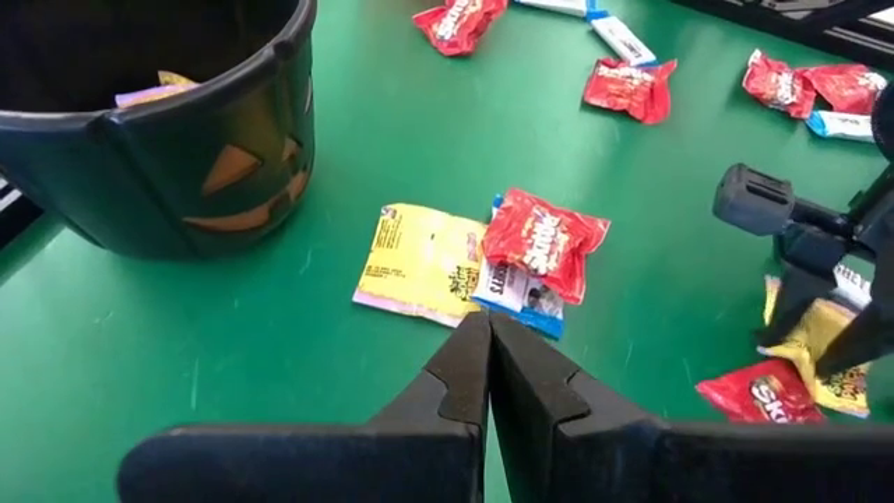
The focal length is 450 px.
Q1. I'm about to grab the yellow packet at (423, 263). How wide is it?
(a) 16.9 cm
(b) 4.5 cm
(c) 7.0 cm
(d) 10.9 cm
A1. c

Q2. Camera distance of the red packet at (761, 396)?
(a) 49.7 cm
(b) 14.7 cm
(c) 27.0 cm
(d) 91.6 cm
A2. c

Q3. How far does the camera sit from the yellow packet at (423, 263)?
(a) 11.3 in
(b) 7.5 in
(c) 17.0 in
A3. a

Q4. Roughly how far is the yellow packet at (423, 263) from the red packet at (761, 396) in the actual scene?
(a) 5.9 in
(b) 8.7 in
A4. b

